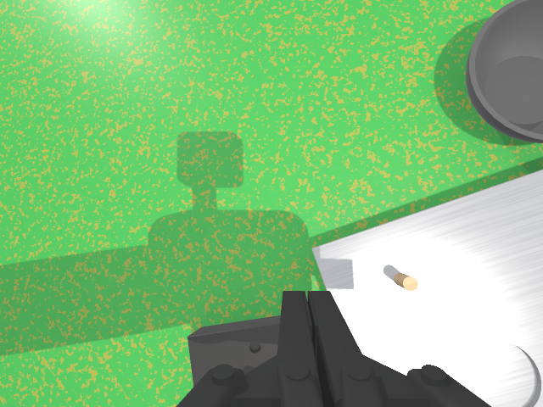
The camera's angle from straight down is 12 degrees.
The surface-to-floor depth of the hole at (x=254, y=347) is 4 mm.
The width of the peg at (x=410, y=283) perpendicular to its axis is 7 mm.
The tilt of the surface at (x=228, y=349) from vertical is 90 degrees.
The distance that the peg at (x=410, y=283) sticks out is 22 mm.
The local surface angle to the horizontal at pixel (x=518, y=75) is 0 degrees.
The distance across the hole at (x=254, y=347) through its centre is 7 mm.
